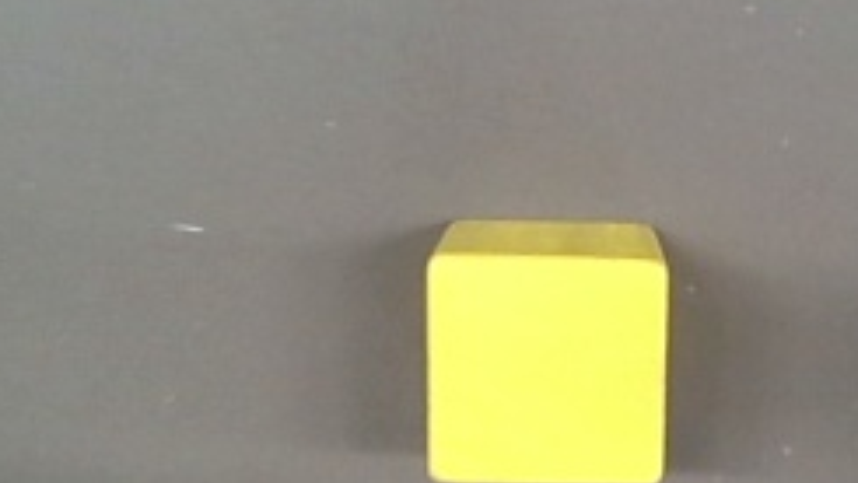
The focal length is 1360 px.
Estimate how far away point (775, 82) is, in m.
0.316
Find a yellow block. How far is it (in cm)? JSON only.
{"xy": [551, 309], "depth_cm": 28.0}
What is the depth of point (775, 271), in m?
0.325
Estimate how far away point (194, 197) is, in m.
0.324
